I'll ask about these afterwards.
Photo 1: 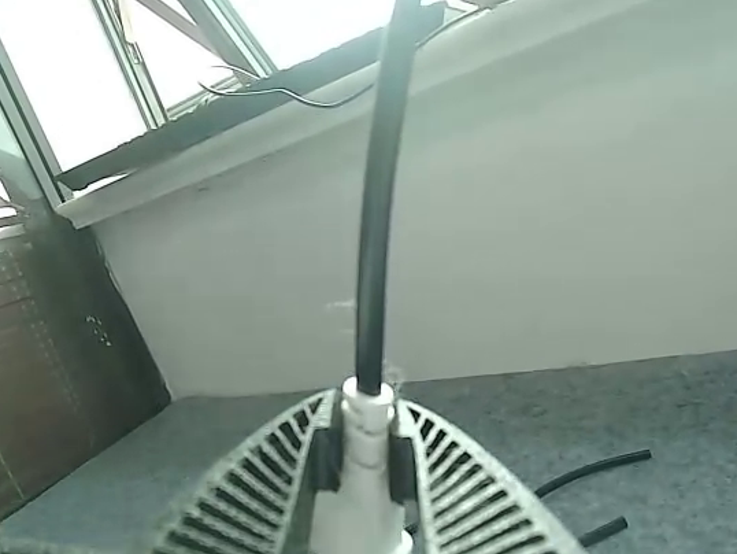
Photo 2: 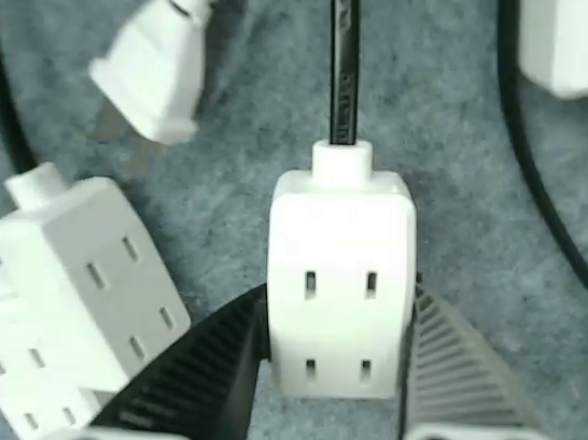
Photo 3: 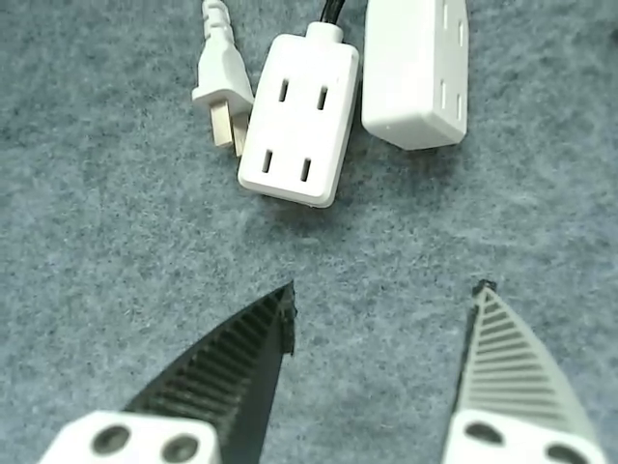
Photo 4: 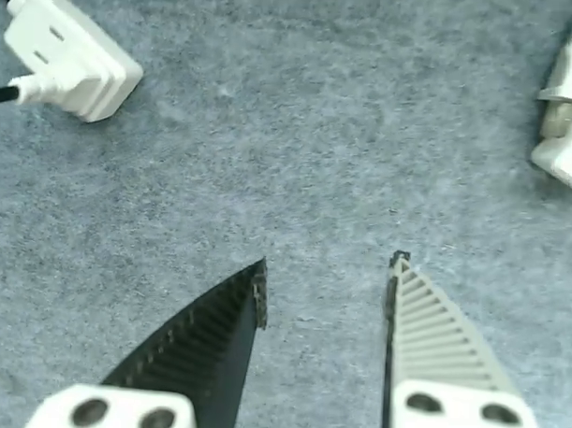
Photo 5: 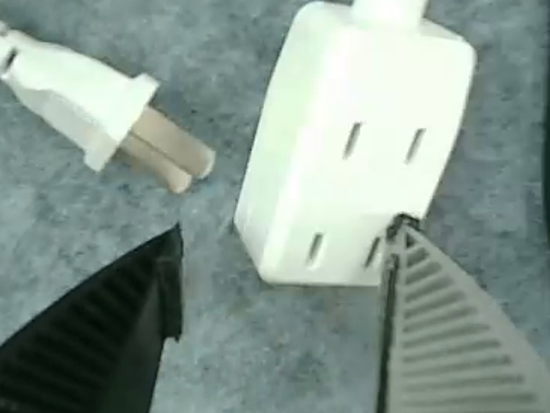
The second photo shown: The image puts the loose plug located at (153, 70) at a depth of 4.0 in.
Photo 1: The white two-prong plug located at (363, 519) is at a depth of 4.9 in.
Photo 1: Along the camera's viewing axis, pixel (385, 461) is 4.7 in out.
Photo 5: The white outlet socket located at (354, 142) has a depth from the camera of 4.5 in.
